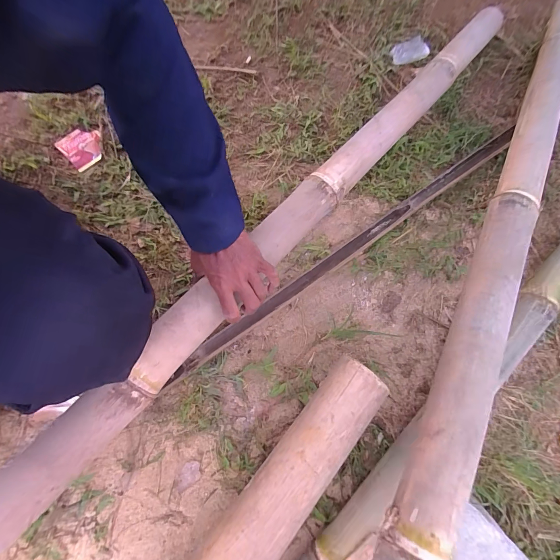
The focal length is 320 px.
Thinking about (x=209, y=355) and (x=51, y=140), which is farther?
(x=51, y=140)

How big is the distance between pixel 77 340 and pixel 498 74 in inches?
39.46

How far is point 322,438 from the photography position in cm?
42.0

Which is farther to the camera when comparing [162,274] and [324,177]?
[162,274]

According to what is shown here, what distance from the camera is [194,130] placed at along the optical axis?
1.047ft

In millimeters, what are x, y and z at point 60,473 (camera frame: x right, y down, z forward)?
(-235, 208, 343)

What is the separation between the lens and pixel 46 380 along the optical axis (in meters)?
0.210

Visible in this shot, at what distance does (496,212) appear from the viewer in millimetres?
508

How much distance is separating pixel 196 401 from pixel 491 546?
1.459 feet

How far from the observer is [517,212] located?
0.487 m

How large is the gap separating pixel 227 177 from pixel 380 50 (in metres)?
0.670

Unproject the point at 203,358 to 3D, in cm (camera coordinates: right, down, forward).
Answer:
(-12.7, 13.0, 53.3)

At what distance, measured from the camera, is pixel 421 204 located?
2.091 feet

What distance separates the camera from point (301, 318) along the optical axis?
1.936 feet

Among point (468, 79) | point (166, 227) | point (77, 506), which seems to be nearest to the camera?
point (77, 506)

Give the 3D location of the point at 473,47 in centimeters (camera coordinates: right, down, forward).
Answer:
(41.6, -50.0, 68.9)

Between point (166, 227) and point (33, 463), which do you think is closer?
point (33, 463)

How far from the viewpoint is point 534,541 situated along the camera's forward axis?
1.602 feet

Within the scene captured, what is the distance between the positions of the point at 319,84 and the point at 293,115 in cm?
10.6

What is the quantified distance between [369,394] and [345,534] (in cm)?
18.8

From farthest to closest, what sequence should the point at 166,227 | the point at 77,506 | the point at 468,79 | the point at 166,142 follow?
the point at 468,79
the point at 166,227
the point at 77,506
the point at 166,142

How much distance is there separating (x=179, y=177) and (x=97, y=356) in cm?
21.3

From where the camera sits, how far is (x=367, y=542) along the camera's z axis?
1.361ft
